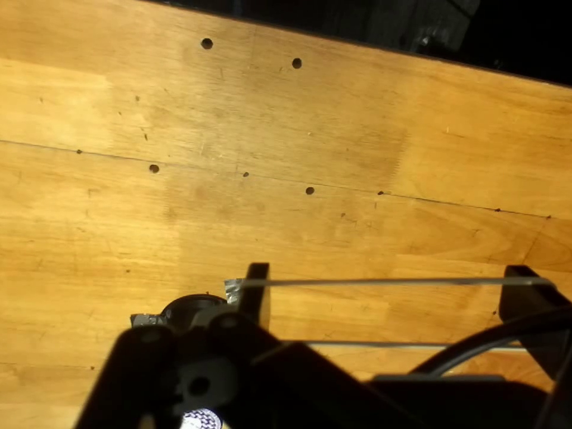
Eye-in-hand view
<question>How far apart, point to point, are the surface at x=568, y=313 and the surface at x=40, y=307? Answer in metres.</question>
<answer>0.543 m.</answer>
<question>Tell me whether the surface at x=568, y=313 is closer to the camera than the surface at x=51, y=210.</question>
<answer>Yep.</answer>
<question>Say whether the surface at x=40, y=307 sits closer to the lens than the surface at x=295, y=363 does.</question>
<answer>Nope.</answer>
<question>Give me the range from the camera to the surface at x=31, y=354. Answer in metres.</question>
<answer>0.554 m.</answer>
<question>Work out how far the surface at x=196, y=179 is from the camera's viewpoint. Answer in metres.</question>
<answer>0.448 m.</answer>
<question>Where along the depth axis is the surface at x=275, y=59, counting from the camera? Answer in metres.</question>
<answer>0.392 m.</answer>
